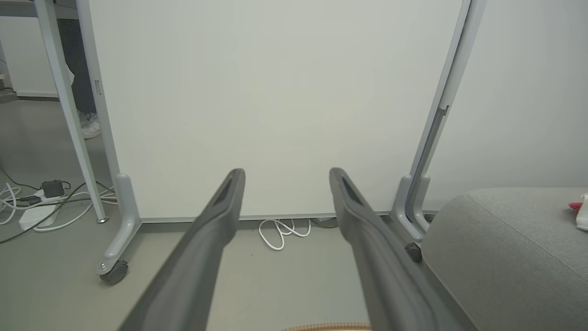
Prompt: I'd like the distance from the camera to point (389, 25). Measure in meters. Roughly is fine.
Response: 0.62 m

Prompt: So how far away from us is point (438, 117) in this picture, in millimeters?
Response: 763 mm

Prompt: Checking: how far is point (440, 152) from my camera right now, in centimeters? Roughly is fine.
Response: 83 cm

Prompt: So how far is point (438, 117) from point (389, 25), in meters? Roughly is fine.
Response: 0.36 m

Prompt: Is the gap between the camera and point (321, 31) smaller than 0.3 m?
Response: no

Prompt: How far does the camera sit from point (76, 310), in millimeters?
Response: 526 mm

